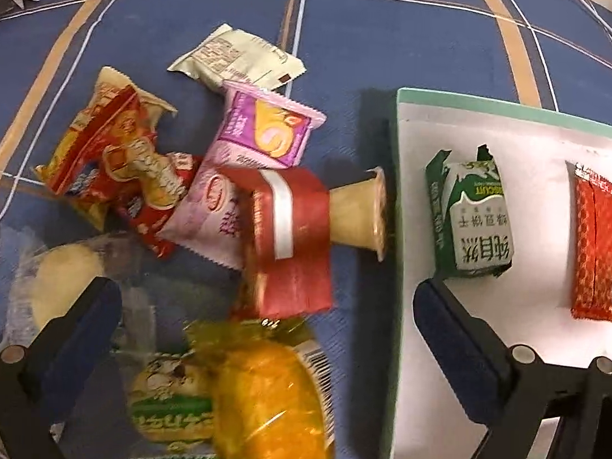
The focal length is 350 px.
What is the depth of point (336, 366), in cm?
16.3
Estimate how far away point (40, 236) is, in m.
0.205
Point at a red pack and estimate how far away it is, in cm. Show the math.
Location: (283, 204)
Edge pixels: (272, 169), (278, 318)
Span in the image = √((278 - 272)² + (318 - 169)²) = 149 px
True span ≈ 7.0 cm
Distance = focal length × true span / span in the image = 350 × 7.0 / 149 = 16.4 cm
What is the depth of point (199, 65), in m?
0.236
